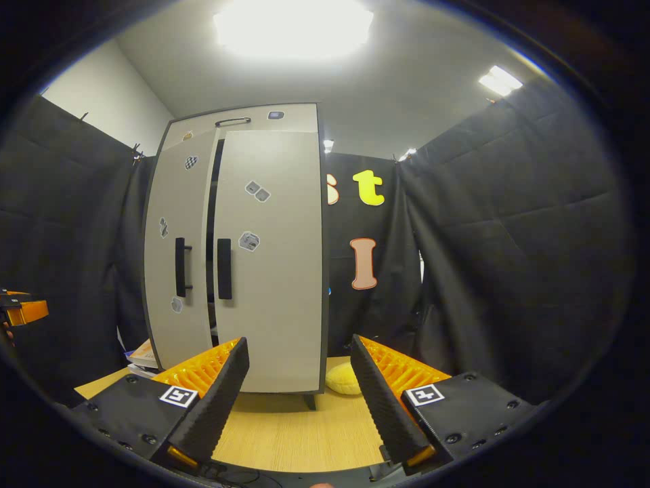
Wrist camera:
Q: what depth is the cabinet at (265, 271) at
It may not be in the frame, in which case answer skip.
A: The estimated depth of the cabinet at (265, 271) from the camera is 485 mm.
